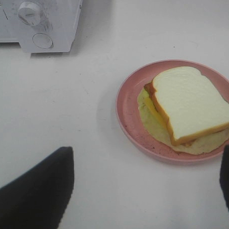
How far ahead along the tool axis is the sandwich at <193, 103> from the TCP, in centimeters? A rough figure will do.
Still 25 cm.
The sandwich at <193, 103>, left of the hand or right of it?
Pretty sure it's right.
